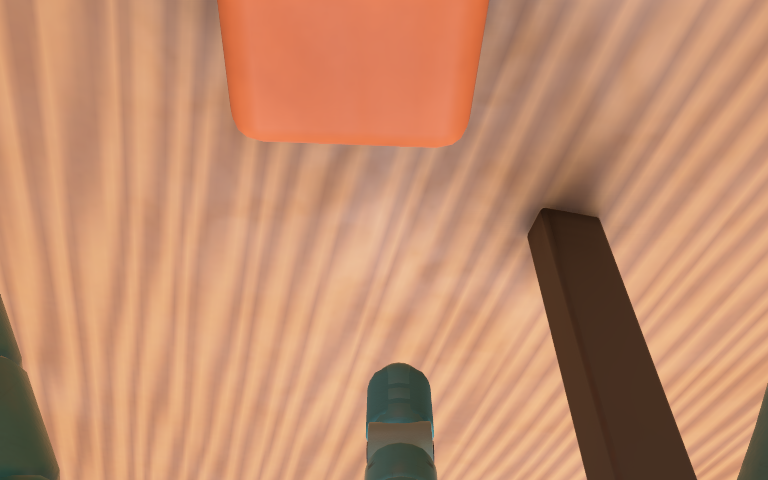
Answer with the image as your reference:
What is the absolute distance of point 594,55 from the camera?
7.91 inches

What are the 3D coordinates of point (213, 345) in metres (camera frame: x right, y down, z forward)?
(-0.077, 0.048, 0.297)

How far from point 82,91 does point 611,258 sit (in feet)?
0.60

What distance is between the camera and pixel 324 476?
1.257ft

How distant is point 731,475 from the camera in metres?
0.39

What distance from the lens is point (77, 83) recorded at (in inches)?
8.10

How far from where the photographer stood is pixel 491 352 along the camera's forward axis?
0.30 meters

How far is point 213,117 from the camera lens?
0.704 feet

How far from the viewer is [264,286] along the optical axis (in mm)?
271

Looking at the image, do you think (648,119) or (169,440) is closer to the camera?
(648,119)

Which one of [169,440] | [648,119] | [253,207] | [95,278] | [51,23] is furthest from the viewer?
[169,440]

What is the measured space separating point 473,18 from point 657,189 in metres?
0.13

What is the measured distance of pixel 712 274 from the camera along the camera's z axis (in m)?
0.27

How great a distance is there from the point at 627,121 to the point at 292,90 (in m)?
0.12

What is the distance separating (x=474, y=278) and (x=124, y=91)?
0.484 feet

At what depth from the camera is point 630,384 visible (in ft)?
0.62

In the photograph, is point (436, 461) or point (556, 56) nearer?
point (556, 56)

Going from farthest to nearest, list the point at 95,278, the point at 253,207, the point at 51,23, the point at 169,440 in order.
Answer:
1. the point at 169,440
2. the point at 95,278
3. the point at 253,207
4. the point at 51,23

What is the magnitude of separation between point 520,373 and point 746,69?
0.17 meters

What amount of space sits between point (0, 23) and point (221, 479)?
280 mm

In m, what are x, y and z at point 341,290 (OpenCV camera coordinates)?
(-0.018, 0.021, 0.273)

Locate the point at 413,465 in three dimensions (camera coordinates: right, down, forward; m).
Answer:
(0.007, 0.053, 0.154)
